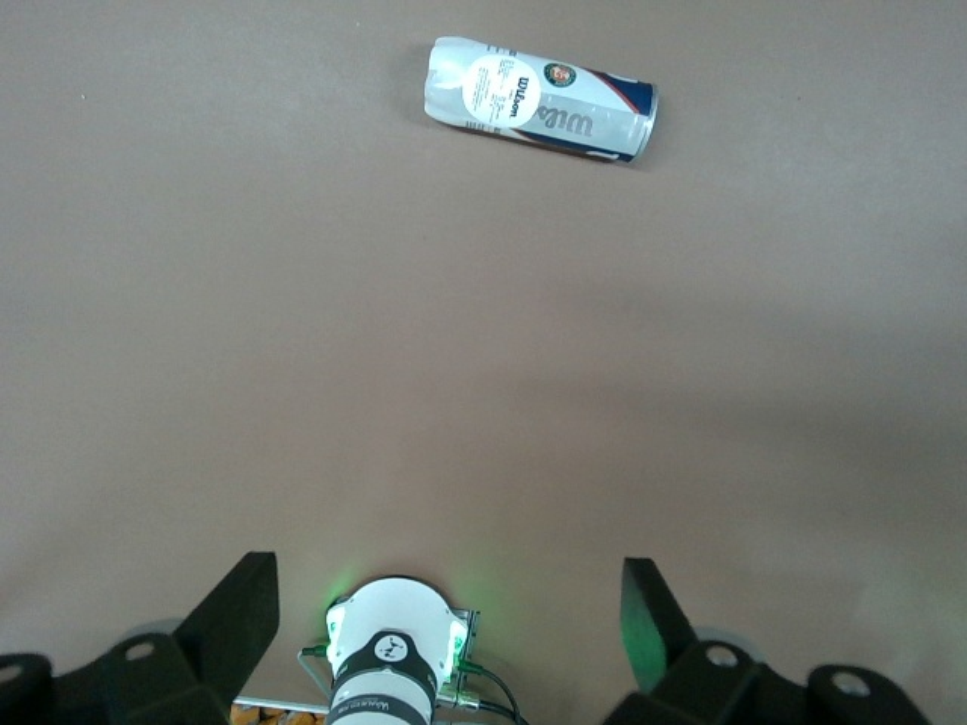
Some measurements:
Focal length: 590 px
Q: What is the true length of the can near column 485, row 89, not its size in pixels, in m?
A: 0.210 m, roughly.
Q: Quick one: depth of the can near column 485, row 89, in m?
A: Its depth is about 0.524 m.
